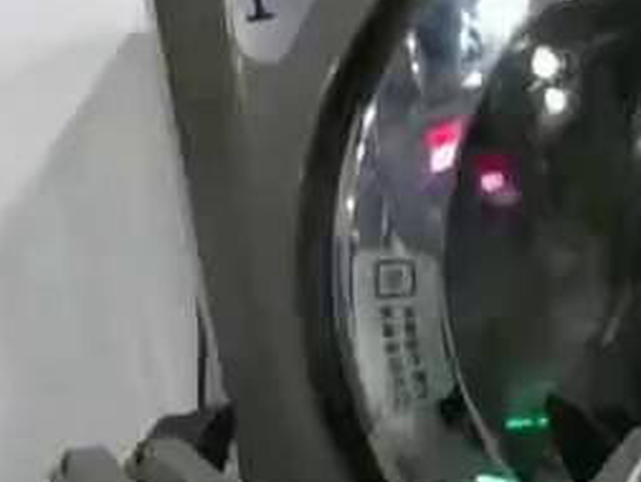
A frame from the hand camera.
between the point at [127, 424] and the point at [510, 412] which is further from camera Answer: point at [127, 424]
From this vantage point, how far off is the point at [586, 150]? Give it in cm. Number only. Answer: 58.1
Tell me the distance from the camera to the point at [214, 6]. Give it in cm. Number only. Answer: 51.5
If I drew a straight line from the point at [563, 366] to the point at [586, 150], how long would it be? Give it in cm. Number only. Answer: 15.2
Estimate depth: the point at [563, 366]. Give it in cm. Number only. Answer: 57.2
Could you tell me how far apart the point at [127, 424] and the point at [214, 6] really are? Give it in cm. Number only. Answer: 69.2
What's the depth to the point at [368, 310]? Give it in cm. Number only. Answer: 51.0
